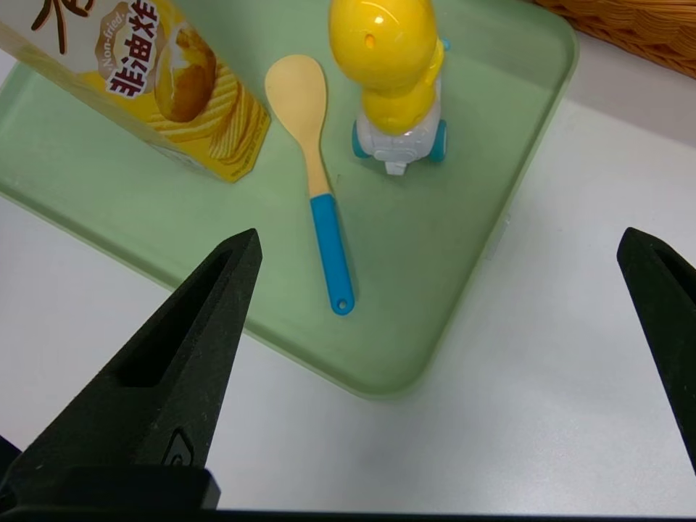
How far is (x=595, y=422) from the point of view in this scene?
0.806 ft

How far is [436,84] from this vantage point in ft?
0.889

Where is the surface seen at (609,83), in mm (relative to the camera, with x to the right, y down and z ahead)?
(164, -112, 279)

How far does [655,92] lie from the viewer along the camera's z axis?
0.271 m

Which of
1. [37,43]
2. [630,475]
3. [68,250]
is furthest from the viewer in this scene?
[68,250]

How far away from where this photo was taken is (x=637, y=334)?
24.8 cm

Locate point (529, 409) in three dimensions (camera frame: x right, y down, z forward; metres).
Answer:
(0.103, 0.084, 0.256)

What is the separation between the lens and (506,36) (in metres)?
0.300

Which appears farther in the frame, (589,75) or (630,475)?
(589,75)

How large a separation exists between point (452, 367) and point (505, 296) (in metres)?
0.053

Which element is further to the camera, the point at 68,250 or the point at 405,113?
the point at 68,250

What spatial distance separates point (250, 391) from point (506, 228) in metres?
0.188

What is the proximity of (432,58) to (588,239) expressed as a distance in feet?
0.451

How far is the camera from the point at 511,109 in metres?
0.290

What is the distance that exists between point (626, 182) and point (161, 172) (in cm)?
30.8

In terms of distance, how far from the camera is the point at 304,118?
32.0 centimetres

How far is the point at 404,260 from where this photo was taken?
0.949 feet

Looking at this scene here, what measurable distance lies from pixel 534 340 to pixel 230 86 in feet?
0.756

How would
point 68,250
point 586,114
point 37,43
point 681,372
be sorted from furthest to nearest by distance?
point 68,250 > point 586,114 > point 37,43 > point 681,372

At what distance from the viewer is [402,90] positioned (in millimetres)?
240

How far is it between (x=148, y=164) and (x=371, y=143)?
0.561 ft

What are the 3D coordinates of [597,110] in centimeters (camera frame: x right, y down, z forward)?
(15.5, -9.4, 27.8)

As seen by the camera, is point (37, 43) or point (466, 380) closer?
point (37, 43)
